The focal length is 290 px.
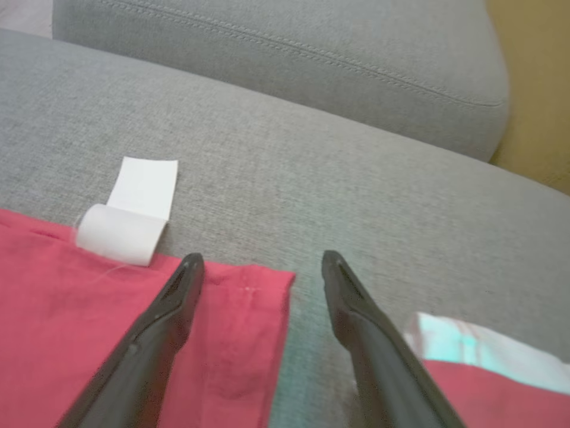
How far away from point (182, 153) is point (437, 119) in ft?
0.966

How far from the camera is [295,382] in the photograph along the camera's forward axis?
0.098 meters

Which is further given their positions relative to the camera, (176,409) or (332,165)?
(332,165)

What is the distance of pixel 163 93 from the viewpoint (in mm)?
180

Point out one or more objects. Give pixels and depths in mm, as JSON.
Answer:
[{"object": "curled white label", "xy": [133, 219], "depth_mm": 108}]

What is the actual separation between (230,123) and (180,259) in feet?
0.322

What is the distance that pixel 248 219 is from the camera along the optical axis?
0.134 meters

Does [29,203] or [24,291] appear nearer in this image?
[24,291]

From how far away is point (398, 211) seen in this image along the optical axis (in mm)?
164

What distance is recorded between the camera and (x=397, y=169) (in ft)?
0.630

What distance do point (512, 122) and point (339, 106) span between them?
227 millimetres

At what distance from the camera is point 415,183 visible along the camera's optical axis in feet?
0.611

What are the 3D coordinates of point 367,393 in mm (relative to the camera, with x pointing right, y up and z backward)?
(19, -42, -66)

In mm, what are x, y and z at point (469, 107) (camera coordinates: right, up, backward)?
(199, 114, -339)

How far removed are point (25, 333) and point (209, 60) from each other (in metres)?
0.305

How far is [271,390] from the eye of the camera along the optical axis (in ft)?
0.293

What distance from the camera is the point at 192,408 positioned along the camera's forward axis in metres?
0.082

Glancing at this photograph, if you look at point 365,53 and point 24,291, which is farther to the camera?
point 365,53
